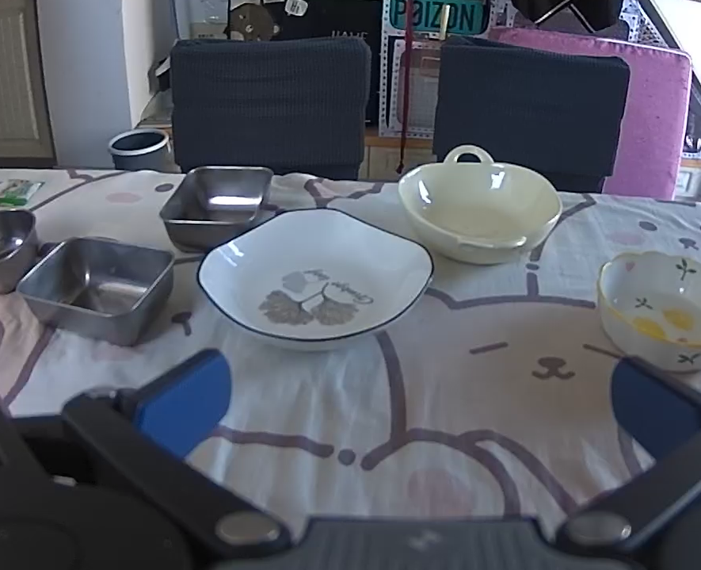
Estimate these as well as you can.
The distance from the camera to the spot at (588, 165) comes out to 1.140 m.
Out of the spot at (450, 257) and the spot at (184, 36), closest to the camera is the spot at (450, 257).
Between the spot at (672, 250) and the spot at (2, 314), the nearer to the camera turns out to be the spot at (2, 314).
The spot at (669, 30) is at a depth of 1.843 m.
The distance from the camera to the spot at (493, 407) comes out to 0.440 m.
Between the spot at (184, 36) and the spot at (2, 314), the distance is 2.375 m.
